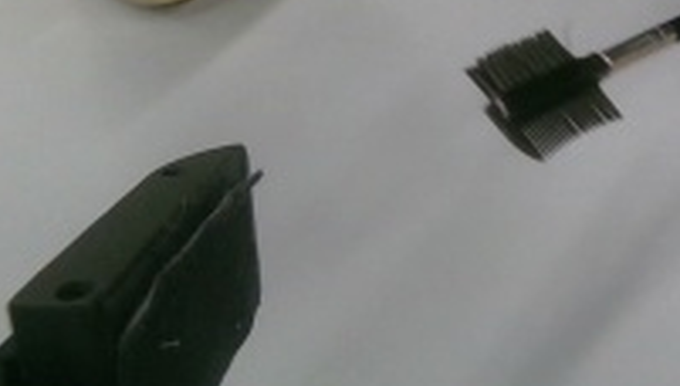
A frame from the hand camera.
> How far is point (72,32) from where the picture was taken? A rough figure will do. Spell it out.
twenty-eight centimetres
> How far is point (214,49) from where the picture was taken? A rough figure will do. Spell it out.
twenty-seven centimetres
> Which is the far one, point (417,32) or point (502,340)?
point (417,32)
> What's the distance from my viewpoint to point (123,126)? A rough figure will do. Spell it out.
twenty-six centimetres
> what's the real distance point (417,32) to point (502,340)
A rough figure will do. Spell it out.
twelve centimetres
